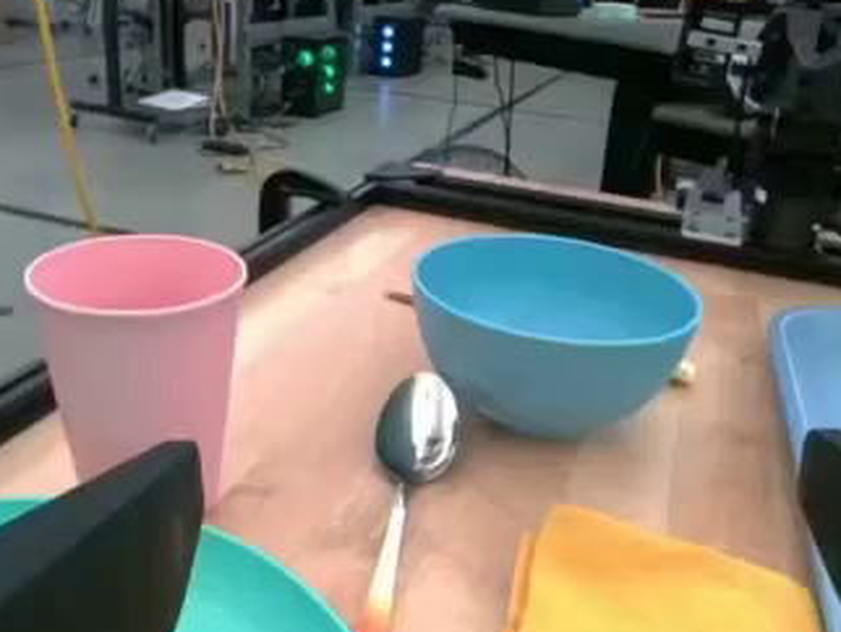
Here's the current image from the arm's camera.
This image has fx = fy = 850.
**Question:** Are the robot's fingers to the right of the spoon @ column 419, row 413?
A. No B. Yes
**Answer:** B.

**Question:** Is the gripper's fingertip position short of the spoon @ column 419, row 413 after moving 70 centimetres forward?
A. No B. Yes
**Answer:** A.

